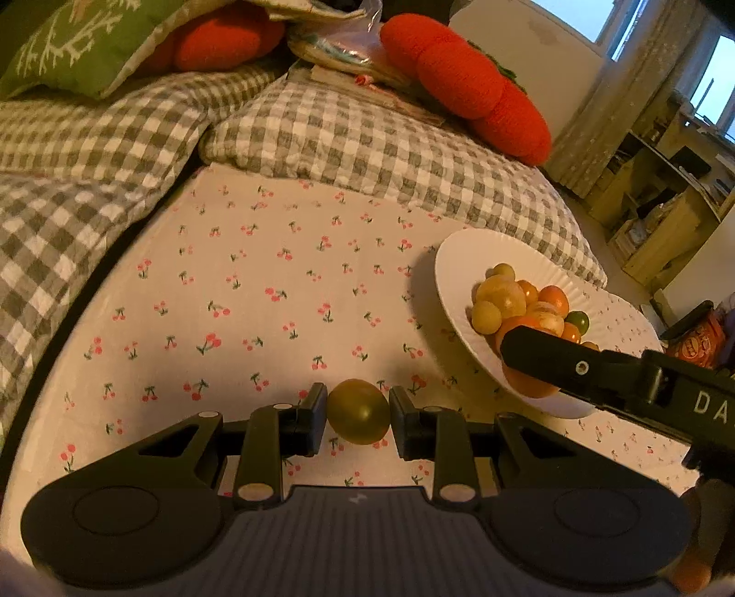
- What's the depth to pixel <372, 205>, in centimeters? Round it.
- Looks like 36 cm.
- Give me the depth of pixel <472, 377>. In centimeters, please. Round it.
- 26 cm.
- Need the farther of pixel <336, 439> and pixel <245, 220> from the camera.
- Pixel <245, 220> is more distant.
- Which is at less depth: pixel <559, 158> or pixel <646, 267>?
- Pixel <646, 267> is closer to the camera.
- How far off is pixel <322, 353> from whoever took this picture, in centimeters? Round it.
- That's 24 cm.
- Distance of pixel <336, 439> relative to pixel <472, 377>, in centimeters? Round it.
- About 13 cm apart.
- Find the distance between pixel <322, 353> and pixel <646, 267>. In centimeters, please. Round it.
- Somewhere around 210 cm.
